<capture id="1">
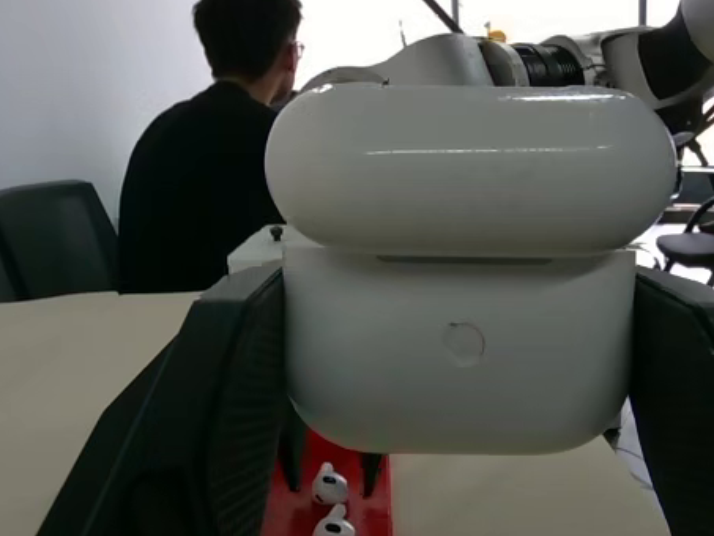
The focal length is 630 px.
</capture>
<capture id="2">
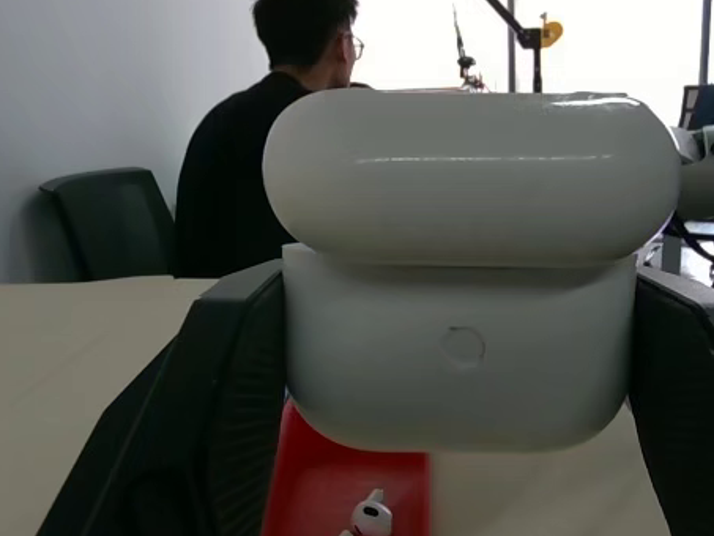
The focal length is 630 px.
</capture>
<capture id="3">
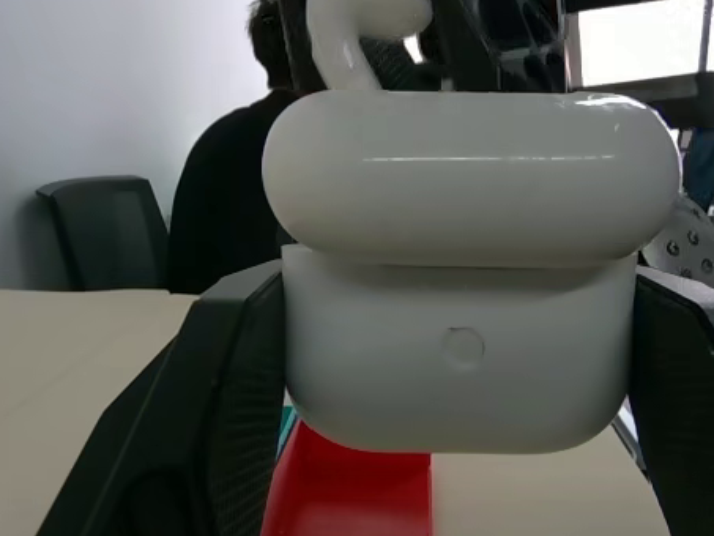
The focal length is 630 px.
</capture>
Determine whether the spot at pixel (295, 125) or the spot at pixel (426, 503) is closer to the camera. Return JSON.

{"estimate": "spot at pixel (295, 125)"}

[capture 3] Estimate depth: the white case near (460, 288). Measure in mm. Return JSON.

{"estimate_mm": 83}

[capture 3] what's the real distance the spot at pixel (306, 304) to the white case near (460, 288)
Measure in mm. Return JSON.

{"estimate_mm": 22}

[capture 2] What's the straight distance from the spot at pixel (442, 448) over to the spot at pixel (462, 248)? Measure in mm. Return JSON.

{"estimate_mm": 31}

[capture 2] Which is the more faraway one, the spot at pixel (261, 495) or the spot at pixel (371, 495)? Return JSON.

{"estimate": "spot at pixel (371, 495)"}

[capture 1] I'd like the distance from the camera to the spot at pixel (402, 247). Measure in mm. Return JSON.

{"estimate_mm": 80}

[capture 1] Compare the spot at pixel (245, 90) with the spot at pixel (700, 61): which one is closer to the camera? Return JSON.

{"estimate": "spot at pixel (700, 61)"}

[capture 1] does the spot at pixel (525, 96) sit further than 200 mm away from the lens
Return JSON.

{"estimate": false}

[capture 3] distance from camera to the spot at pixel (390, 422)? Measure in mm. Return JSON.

{"estimate_mm": 89}

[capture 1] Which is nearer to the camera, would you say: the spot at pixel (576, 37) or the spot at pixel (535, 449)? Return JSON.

{"estimate": "spot at pixel (535, 449)"}

